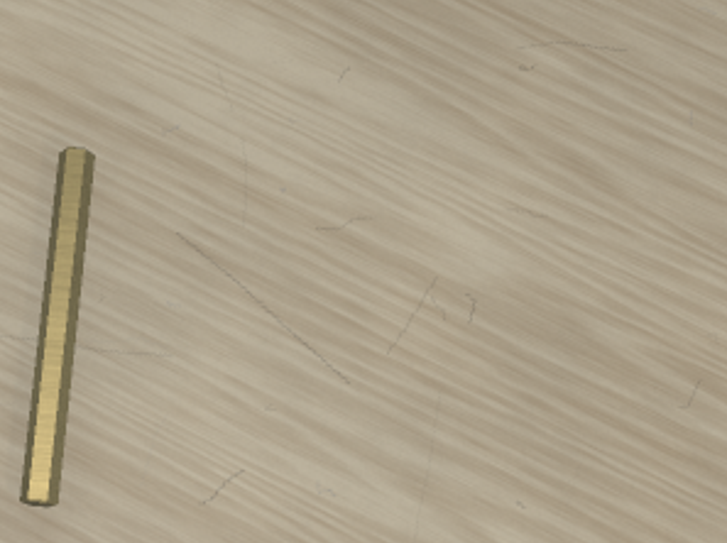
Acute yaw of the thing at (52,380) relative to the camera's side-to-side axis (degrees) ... 87
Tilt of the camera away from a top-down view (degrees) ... 18
